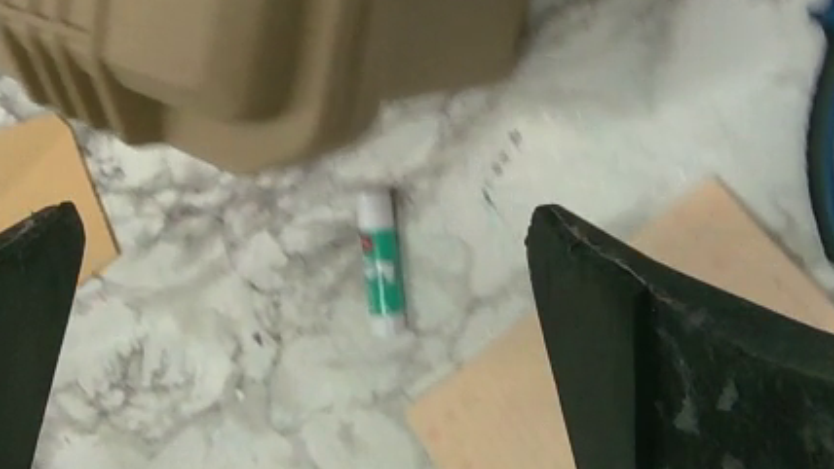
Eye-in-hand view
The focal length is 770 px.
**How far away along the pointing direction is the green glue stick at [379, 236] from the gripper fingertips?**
about 14.3 cm

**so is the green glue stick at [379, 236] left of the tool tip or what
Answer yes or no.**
no

